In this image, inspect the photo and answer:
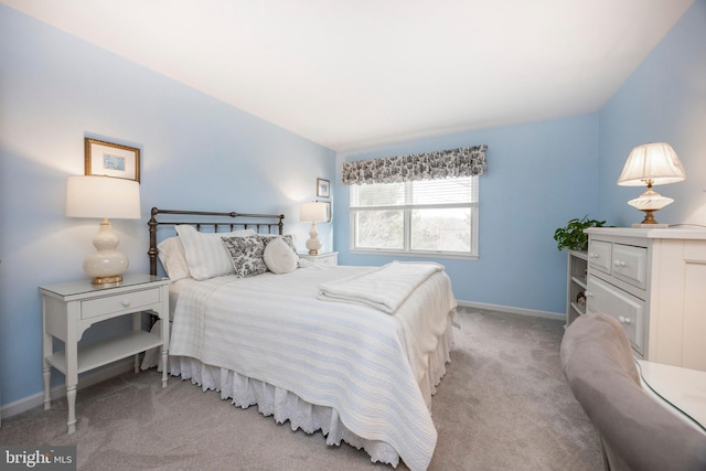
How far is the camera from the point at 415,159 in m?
4.22

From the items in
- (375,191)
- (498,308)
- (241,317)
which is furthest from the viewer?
(375,191)

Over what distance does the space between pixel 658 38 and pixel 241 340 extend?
11.6 feet

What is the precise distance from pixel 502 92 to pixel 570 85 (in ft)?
1.94

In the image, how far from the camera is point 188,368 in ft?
6.98

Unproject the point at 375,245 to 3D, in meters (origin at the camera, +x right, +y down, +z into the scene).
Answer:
(0.38, 0.17, 4.76)

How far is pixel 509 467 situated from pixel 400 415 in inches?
24.3

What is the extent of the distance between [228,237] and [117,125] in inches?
46.7

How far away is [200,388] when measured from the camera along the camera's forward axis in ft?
6.66

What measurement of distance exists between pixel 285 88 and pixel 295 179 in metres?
1.45

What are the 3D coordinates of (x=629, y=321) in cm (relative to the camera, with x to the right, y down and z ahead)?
(130, 40, 134)

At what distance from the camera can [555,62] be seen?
2.30 metres

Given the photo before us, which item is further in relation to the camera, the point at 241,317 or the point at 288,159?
the point at 288,159

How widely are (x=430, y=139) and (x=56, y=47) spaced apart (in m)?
3.87

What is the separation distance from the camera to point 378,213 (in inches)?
185

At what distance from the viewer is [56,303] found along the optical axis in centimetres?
172

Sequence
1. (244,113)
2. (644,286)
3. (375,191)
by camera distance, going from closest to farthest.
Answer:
(644,286), (244,113), (375,191)

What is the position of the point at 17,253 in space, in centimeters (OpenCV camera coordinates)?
(-209, 11, 178)

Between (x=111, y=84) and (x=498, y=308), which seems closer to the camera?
(x=111, y=84)

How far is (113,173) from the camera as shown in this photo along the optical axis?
219cm

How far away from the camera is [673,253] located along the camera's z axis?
1.16m

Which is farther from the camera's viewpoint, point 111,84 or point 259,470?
point 111,84

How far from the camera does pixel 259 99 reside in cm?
302
